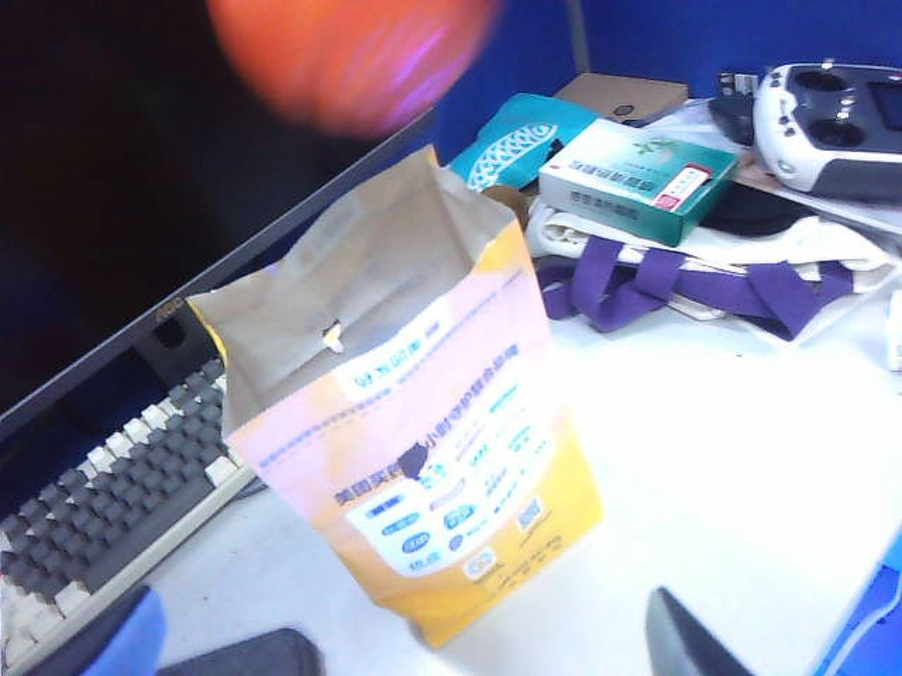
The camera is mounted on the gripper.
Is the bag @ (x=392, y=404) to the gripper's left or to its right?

Left

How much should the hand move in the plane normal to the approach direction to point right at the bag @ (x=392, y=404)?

Left by 2.2 cm / down by 7.5 cm

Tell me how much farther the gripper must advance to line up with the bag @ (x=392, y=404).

15.7 cm

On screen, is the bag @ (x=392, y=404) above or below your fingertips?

Above

